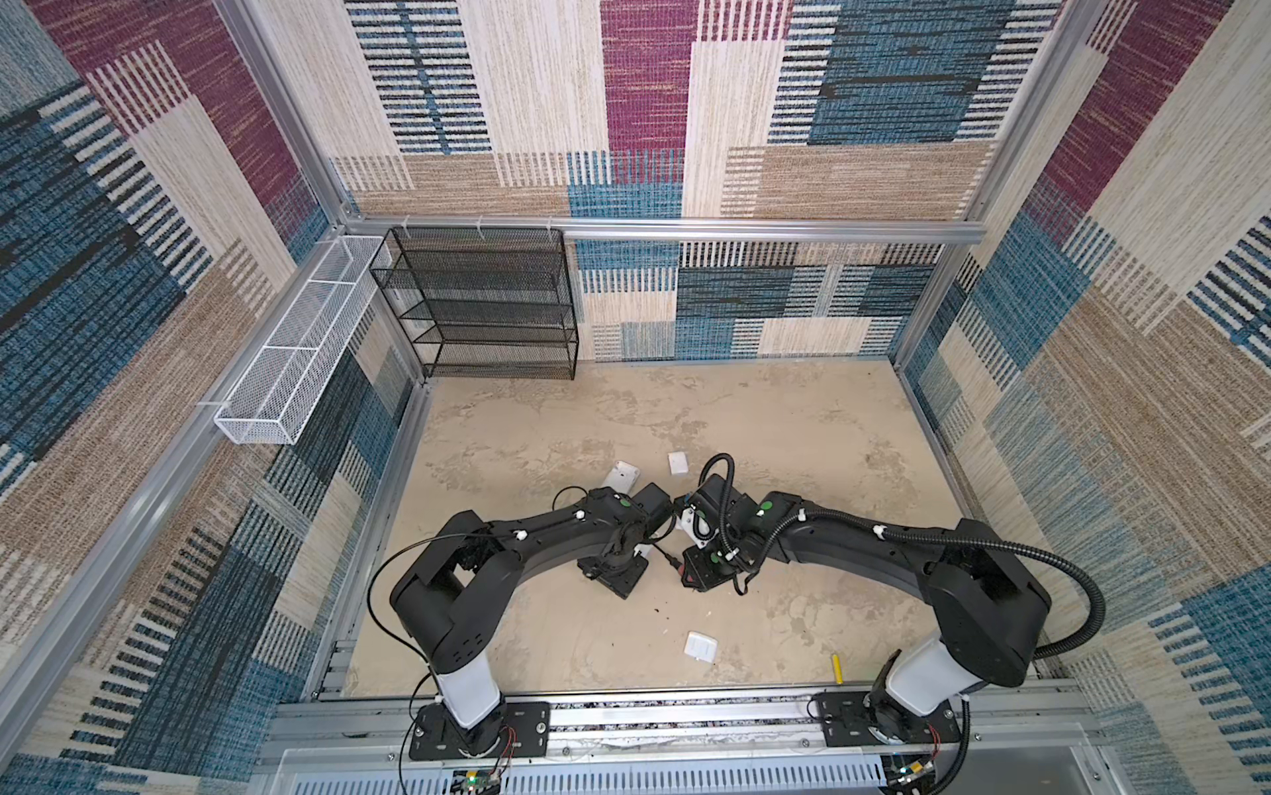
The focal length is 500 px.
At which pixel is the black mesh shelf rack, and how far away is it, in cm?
(474, 304), 112.5 cm
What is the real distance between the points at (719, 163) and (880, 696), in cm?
87.0
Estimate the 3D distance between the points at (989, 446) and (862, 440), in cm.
22.9
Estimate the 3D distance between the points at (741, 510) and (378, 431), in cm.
82.0
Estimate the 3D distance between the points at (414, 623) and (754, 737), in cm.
54.8
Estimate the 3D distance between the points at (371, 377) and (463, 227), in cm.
38.4
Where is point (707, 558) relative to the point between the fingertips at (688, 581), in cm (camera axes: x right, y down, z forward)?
2.1, -6.5, -9.2
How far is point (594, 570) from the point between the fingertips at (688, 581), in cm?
16.5
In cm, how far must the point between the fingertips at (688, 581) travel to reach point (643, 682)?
16.9
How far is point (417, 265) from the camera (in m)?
1.045
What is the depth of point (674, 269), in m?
1.083
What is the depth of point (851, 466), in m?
1.050
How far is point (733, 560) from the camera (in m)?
0.653
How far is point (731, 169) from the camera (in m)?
0.907
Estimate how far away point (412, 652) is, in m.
0.498
